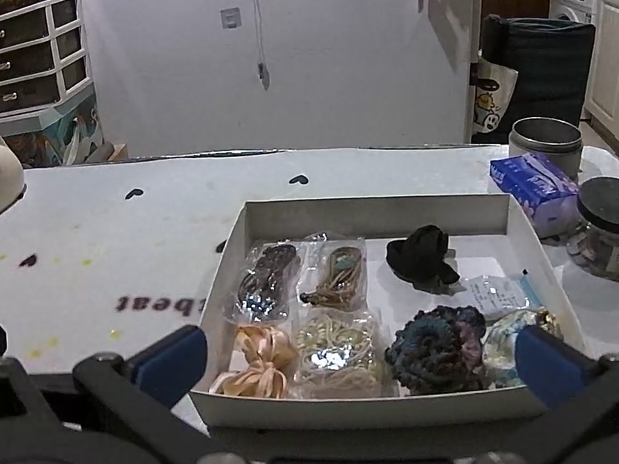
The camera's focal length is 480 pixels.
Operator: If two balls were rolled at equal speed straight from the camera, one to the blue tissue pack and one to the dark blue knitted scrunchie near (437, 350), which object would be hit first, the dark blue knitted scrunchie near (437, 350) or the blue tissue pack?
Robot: The dark blue knitted scrunchie
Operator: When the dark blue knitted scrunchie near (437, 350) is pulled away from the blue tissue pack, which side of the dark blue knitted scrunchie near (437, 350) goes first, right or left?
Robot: Left
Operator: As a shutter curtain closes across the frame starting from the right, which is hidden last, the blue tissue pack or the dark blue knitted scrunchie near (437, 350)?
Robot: The dark blue knitted scrunchie
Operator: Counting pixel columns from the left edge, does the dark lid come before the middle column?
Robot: No
